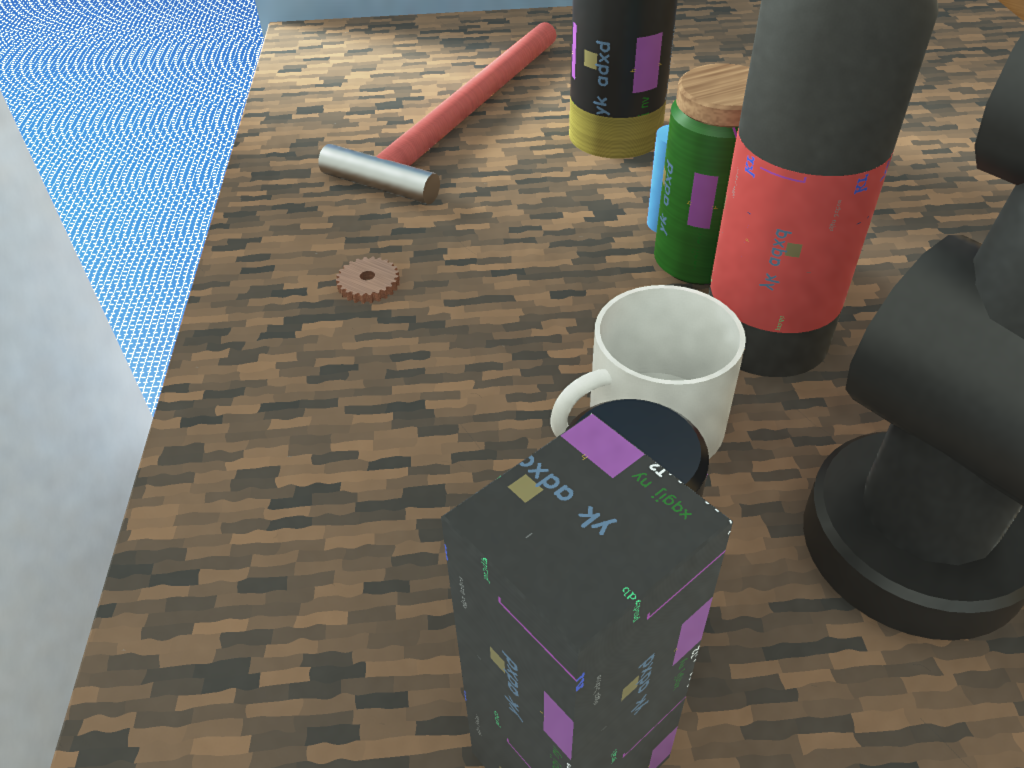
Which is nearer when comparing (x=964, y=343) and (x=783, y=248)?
(x=964, y=343)

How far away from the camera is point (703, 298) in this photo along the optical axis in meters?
0.525

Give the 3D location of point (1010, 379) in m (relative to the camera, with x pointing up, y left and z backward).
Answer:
(0.002, -0.201, -0.347)

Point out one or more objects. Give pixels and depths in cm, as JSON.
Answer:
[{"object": "jar", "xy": [698, 169], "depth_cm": 58.2}, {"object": "mug", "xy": [664, 350], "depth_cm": 56.6}]

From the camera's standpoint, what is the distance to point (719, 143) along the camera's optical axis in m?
0.563

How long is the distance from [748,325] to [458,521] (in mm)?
344

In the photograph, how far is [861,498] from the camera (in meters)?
0.465

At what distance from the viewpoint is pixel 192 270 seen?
1888 mm

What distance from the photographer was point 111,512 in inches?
51.32

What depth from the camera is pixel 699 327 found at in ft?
1.774

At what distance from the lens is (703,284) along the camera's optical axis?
65.1cm

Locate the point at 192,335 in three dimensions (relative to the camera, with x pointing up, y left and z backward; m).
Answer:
(0.035, 0.232, -0.624)

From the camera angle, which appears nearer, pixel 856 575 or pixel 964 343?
pixel 964 343

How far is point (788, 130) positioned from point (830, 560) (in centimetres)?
23.1

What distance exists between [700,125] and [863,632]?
12.87 inches

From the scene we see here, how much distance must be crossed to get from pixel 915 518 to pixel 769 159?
208 millimetres

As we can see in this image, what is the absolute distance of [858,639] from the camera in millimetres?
445

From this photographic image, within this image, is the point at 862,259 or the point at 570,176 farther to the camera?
the point at 570,176
